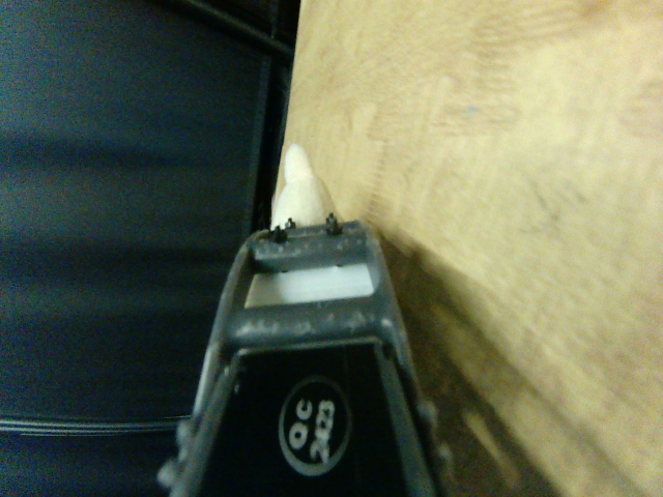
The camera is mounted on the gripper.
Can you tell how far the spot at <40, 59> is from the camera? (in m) Roughly 0.457 m.
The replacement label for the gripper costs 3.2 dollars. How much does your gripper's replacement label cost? 3.2 dollars
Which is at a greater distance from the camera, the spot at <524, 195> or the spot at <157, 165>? The spot at <157, 165>.
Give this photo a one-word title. Gripper
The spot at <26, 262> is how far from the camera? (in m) Roughly 0.495 m.
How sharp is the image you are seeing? It is rather blurry and grainy, with soft edges throughout.
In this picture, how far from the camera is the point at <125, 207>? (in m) Roughly 0.524 m.
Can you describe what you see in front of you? A dark gripper with a round printed label points toward a pale, rounded object at the edge of a tan wood-look surface, with a dark area on the left.
